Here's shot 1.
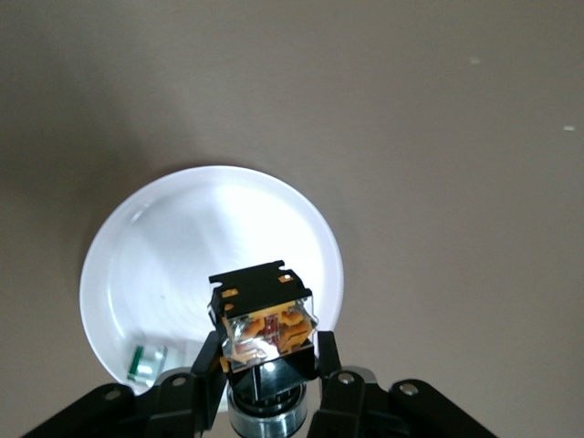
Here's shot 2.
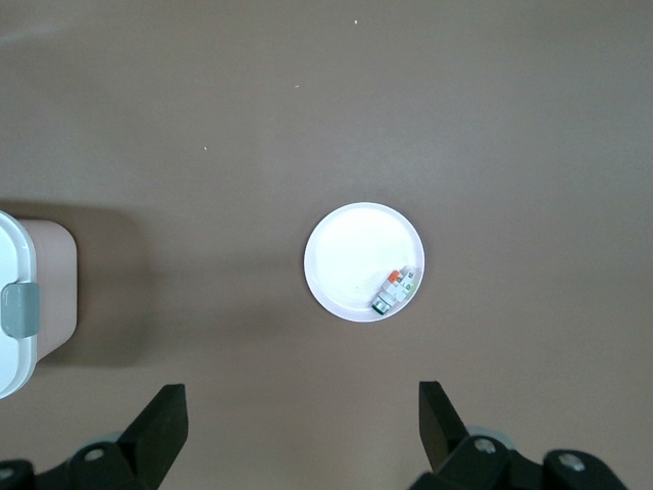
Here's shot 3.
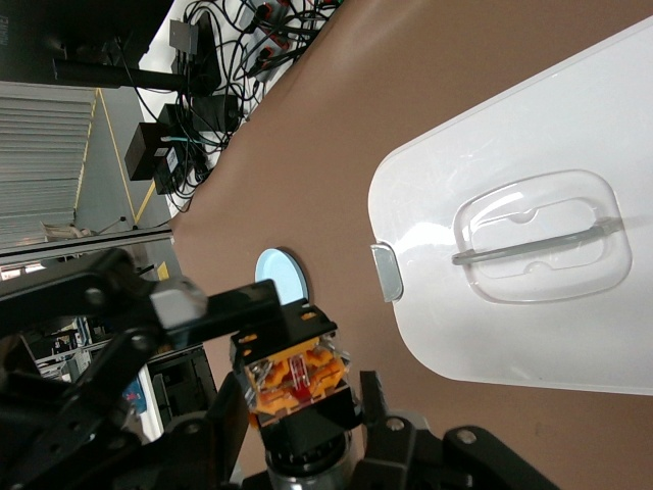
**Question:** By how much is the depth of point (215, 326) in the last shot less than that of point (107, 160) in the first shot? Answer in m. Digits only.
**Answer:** 0.065

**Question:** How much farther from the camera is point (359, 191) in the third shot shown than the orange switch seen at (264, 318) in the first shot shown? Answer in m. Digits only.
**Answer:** 0.535

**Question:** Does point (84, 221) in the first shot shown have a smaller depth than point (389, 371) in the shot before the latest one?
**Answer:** Yes

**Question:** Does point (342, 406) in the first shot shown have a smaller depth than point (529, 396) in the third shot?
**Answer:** Yes

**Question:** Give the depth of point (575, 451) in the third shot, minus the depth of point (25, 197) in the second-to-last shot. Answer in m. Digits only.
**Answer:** -0.146

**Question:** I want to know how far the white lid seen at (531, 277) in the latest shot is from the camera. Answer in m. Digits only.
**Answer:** 0.316

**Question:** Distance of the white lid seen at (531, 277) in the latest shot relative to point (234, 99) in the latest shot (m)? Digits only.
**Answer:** 0.788

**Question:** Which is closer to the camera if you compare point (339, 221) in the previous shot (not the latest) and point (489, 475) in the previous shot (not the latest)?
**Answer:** point (489, 475) in the previous shot (not the latest)

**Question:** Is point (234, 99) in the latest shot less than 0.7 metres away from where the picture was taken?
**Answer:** No

